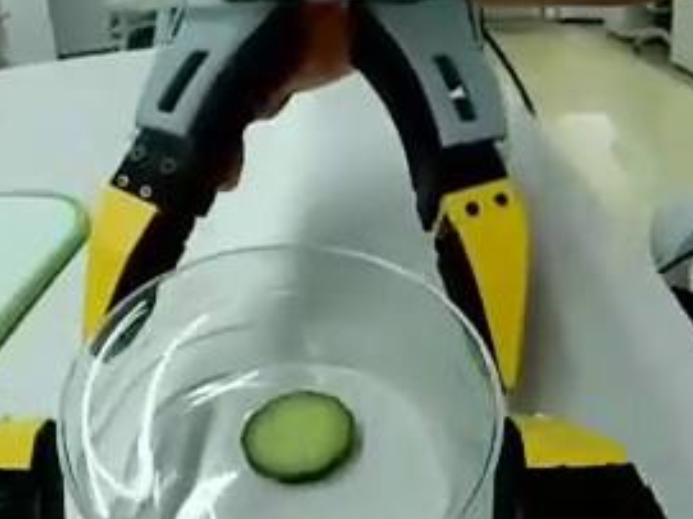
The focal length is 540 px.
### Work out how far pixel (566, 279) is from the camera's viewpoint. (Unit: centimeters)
20.9 cm

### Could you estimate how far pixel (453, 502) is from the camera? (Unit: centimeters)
12.8 cm

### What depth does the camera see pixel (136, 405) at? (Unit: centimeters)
13.3 cm

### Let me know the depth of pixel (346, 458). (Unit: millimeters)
146 mm

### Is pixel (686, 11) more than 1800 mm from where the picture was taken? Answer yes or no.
yes

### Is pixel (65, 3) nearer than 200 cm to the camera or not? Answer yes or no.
no

